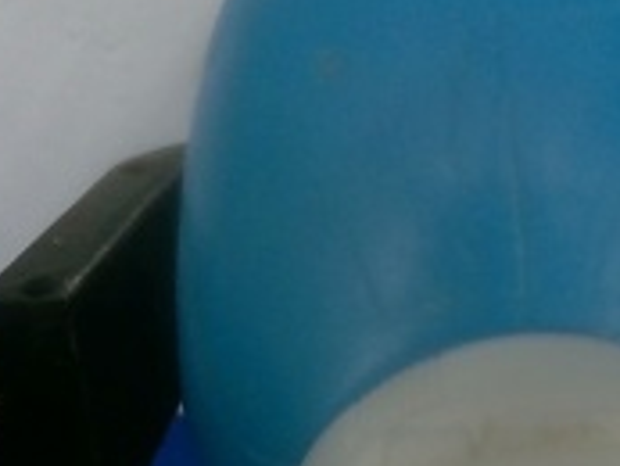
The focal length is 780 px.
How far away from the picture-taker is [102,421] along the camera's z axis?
0.255 ft

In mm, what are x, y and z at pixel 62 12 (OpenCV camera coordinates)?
(-66, -60, 215)

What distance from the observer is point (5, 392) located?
75mm

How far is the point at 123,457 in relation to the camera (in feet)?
0.271

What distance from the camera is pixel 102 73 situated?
21.9cm

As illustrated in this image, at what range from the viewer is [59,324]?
72 millimetres

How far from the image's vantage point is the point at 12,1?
21.5 centimetres

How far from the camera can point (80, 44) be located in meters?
0.217

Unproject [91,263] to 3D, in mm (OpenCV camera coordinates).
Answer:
(-20, 3, 77)

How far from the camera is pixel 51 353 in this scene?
0.073 meters

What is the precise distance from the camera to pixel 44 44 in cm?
21.8

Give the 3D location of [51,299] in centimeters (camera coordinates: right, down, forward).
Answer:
(-2.2, 0.6, 7.2)
